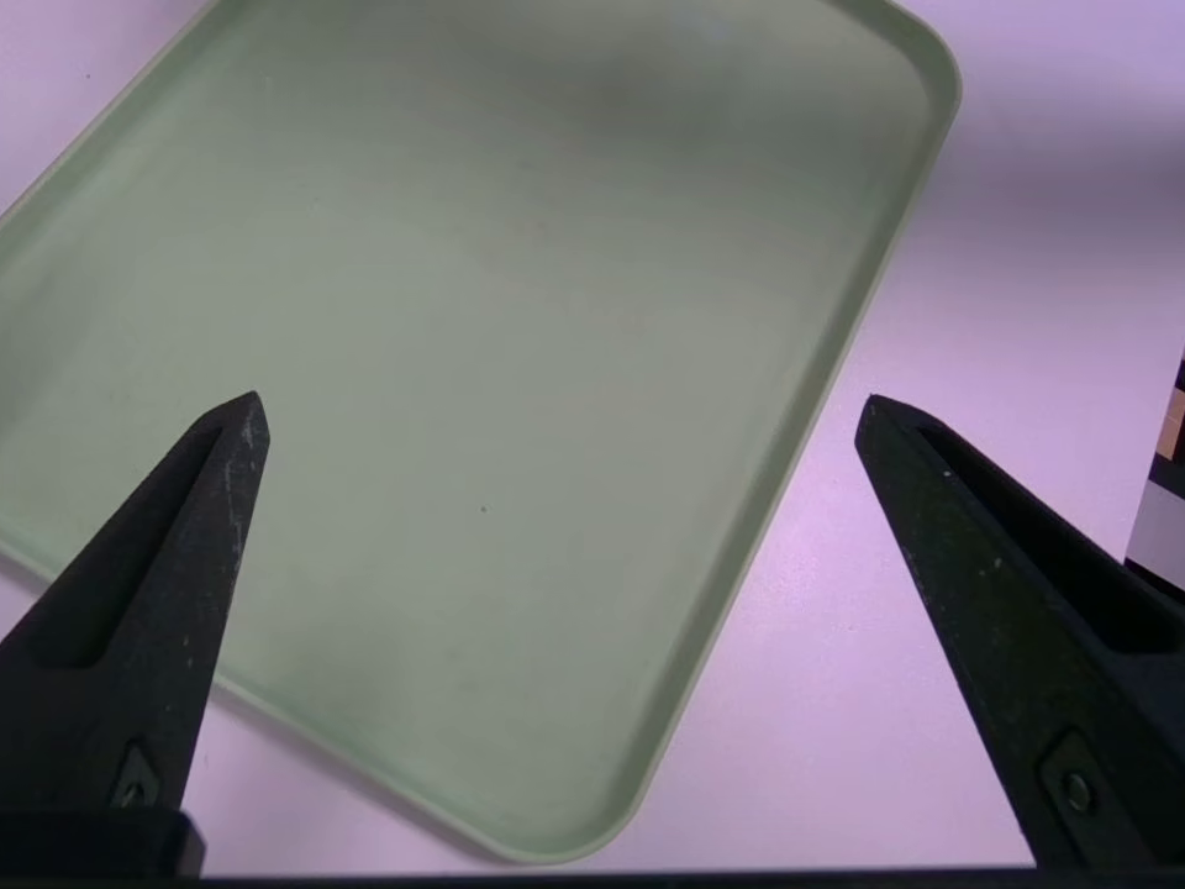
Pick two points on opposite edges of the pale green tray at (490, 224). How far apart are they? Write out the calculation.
Real size: about 27.6 cm
Opposite edges: (131, 88), (783, 484)
Size in the image = sqrt((783 - 131)^2 + (484 - 88)^2) = 763 px
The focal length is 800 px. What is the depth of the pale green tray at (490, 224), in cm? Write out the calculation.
Depth = focal length * real size / size in the image = 800 * 27.6 / 763 = 28.9 cm
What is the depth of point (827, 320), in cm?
31.7
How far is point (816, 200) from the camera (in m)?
0.332
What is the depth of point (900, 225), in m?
0.321
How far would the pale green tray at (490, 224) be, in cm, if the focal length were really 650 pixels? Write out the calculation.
Depth = focal length * real size / size in the image = 650 * 27.6 / 763 = 23.5 cm
